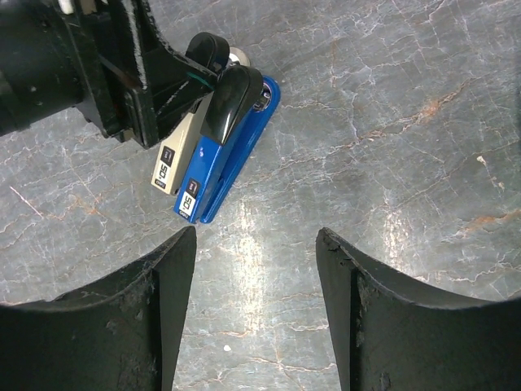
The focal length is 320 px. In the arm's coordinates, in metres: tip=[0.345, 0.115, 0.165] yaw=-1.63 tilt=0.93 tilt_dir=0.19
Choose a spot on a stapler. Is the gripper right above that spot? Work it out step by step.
Stapler: pixel (247, 97)
Going straight down, the gripper lands at: (306, 215)
Error right in the picture ≈ -0.035 m
Error up in the picture ≈ 0.093 m
Picture right, in the arm's axes = (cos(yaw), sin(yaw)) = (cos(-1.63), sin(-1.63)) = (-0.059, -0.998)
Picture up, in the arm's axes = (-sin(yaw), cos(yaw)) = (0.998, -0.059)
Move = error right · picture right + error up · picture up = -0.035 · (-0.059, -0.998) + 0.093 · (0.998, -0.059) = (0.095, 0.029) m
Goal = tip + move = (0.345, 0.115) + (0.095, 0.029) = (0.440, 0.144) m
Distance to move = √(0.095² + 0.029²) = 0.099 m
Lined up (within 0.02 m)? 0.099 ≥ 0.02, so no
